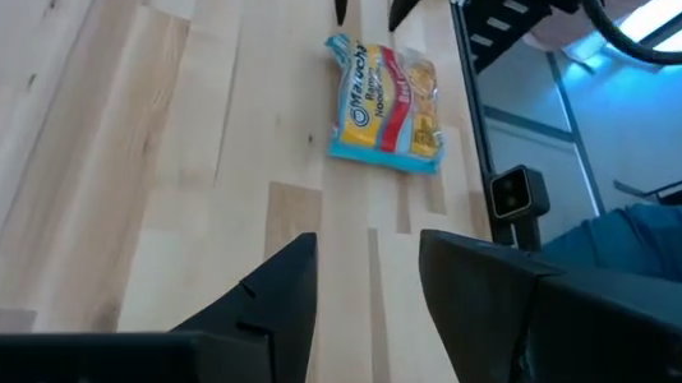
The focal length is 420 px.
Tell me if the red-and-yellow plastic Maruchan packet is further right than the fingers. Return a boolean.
True
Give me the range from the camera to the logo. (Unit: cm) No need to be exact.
About 37 centimetres
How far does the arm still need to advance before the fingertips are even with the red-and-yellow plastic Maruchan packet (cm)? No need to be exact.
About 27 centimetres
